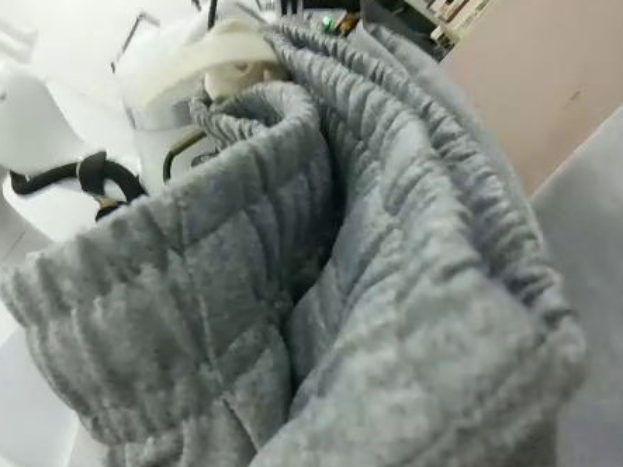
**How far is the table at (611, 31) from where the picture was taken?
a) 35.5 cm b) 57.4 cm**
a

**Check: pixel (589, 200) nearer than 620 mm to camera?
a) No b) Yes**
b

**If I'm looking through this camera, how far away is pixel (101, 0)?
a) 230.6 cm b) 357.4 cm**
b

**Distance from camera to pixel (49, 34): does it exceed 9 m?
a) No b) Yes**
a

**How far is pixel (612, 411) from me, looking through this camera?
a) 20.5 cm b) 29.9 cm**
a

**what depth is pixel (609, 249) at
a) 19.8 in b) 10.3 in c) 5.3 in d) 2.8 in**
b

